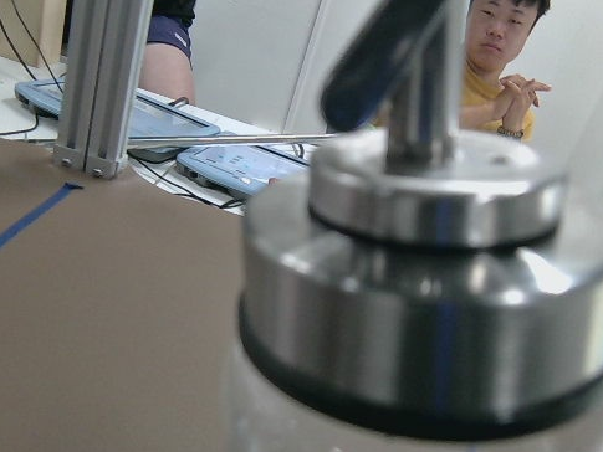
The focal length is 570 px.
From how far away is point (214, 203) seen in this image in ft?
2.887

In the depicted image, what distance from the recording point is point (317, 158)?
1.112ft

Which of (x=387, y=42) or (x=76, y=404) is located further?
(x=76, y=404)

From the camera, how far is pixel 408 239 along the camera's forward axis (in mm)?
291

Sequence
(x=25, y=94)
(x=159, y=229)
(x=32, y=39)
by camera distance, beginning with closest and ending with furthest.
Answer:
(x=159, y=229), (x=25, y=94), (x=32, y=39)

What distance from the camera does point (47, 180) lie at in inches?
23.08

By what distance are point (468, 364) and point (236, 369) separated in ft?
0.621

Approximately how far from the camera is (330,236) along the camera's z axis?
0.991 feet

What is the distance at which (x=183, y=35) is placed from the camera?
1541 millimetres

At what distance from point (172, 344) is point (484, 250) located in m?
0.241

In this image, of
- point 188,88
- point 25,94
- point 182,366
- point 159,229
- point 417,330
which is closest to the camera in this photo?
point 417,330

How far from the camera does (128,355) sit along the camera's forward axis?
402mm

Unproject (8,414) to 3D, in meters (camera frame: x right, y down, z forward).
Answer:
(-0.166, 0.107, 0.334)

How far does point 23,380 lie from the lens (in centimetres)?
35.7

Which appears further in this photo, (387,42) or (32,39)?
(32,39)

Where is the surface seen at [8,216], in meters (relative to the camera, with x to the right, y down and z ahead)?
(-0.252, -0.008, 0.513)

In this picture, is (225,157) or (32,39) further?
(32,39)

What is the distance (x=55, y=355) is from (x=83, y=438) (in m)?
0.072

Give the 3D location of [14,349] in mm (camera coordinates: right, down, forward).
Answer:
(-183, 79, 378)

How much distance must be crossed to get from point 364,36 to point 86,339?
28.7cm

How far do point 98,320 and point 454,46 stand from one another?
0.307m

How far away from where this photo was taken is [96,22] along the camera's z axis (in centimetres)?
54.8

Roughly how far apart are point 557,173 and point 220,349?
26.9 cm
